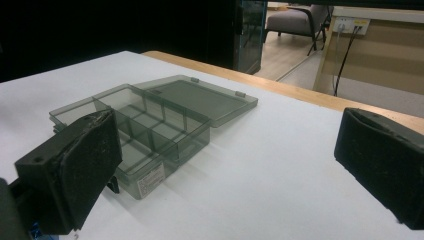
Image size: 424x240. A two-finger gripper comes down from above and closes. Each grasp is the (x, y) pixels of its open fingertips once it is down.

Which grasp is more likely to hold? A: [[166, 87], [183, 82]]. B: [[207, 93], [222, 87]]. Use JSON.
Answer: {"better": "B", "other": "finger_hits_object"}

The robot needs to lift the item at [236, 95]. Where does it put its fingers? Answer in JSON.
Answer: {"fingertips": [[203, 94], [222, 85]]}

